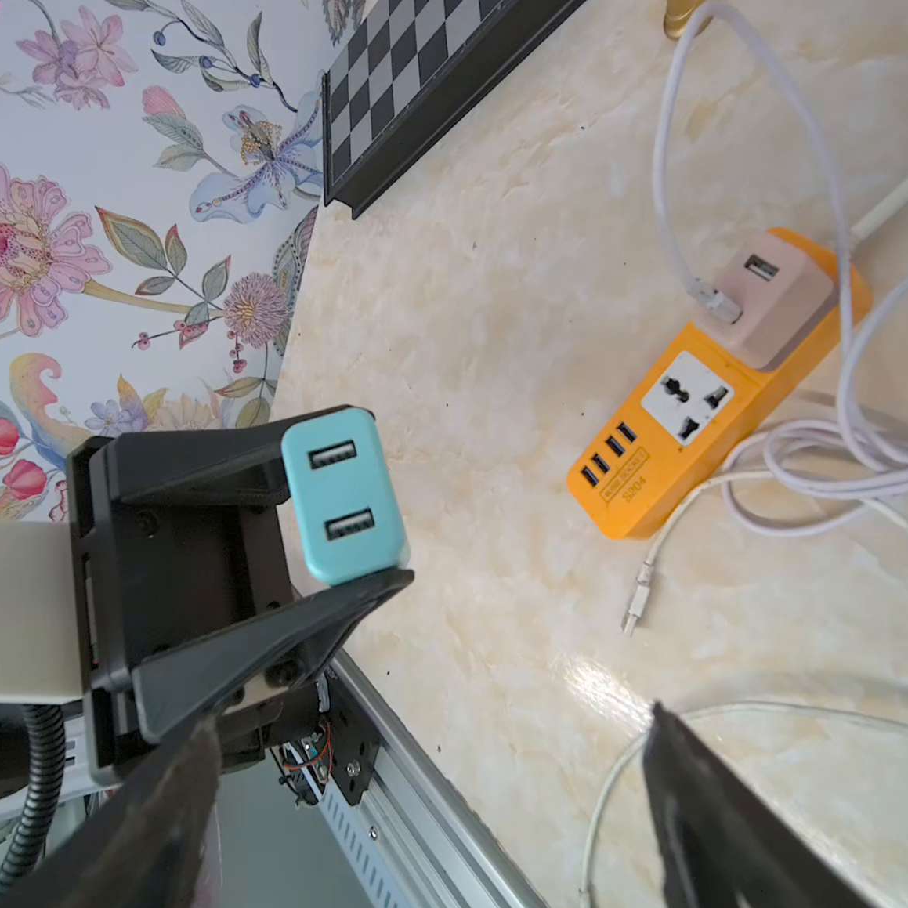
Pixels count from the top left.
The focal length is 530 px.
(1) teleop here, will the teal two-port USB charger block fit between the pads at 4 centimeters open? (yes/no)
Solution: Yes.
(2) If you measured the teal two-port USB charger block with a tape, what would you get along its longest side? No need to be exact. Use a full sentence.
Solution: The span of the teal two-port USB charger block along its longest direction is 4 centimeters.
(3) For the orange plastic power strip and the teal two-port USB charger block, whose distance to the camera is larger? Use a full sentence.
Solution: In terms of distance to the camera, between the orange plastic power strip and the teal two-port USB charger block the larger belongs to the orange plastic power strip.
